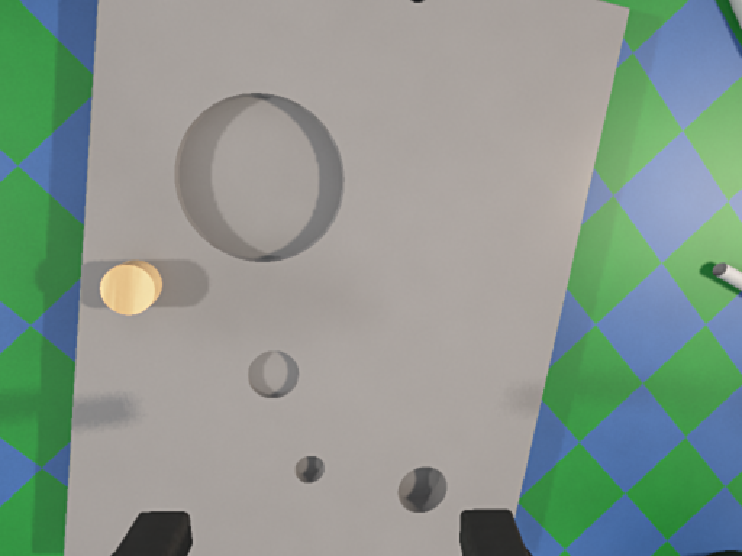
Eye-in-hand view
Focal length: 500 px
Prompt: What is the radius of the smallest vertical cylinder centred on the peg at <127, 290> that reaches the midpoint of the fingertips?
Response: 64 mm

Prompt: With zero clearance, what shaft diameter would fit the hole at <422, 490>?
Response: 19 mm

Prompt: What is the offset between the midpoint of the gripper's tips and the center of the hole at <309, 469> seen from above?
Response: 30 mm

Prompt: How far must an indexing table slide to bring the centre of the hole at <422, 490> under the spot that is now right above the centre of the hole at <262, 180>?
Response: 124 mm

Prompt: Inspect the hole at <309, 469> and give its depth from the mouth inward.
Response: 5 mm

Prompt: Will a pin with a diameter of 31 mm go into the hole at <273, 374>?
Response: no

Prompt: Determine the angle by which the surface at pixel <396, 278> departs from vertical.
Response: 90 degrees

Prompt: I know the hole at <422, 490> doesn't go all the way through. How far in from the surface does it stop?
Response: 9 mm

